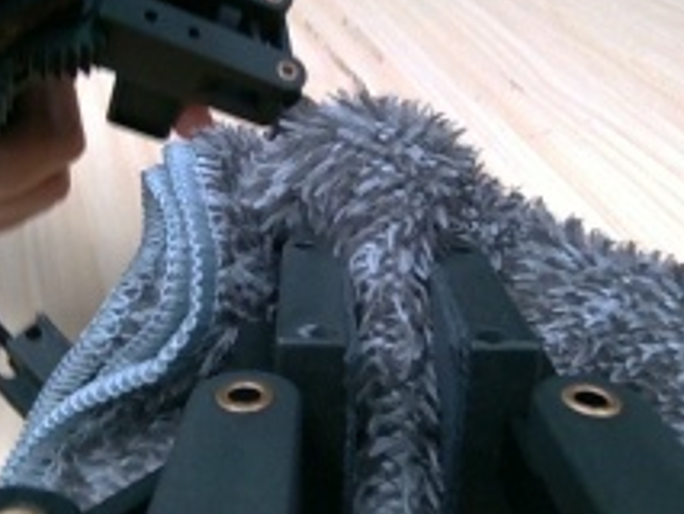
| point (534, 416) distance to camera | 6.9 centimeters. |
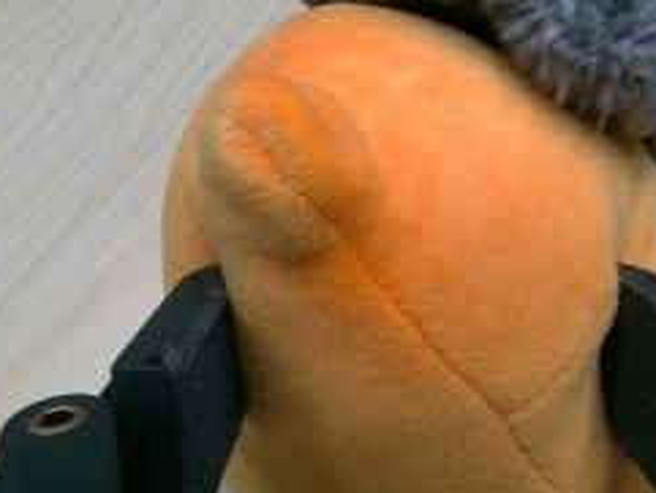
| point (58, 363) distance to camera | 20.1 centimeters. |
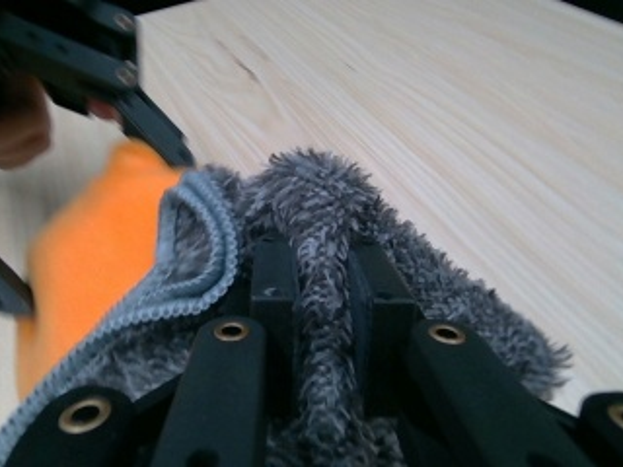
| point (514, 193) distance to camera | 27.6 centimeters. |
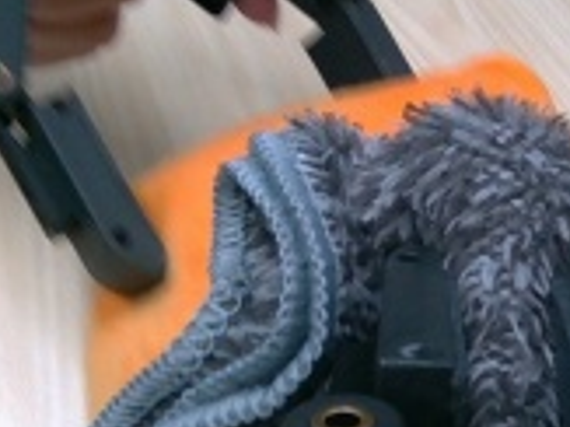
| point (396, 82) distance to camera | 18.0 centimeters. |
